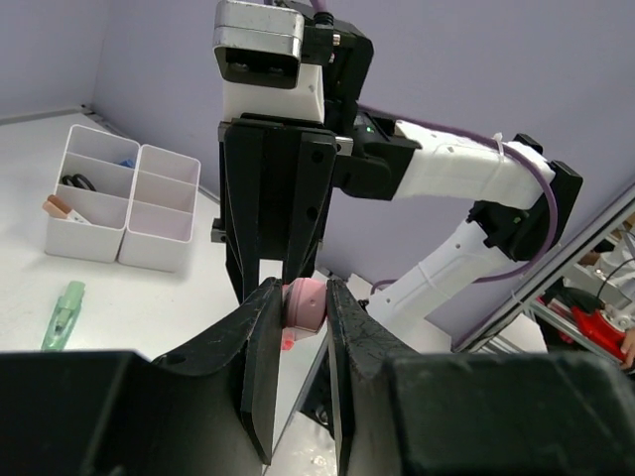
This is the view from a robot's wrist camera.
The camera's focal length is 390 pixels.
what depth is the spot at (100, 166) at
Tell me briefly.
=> Along the camera's viewing axis, the spot at (100, 166) is 569 millimeters out.
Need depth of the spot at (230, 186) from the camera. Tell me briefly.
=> The spot at (230, 186) sits 217 millimeters from the camera.
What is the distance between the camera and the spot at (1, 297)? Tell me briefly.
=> Along the camera's viewing axis, the spot at (1, 297) is 462 millimeters out.
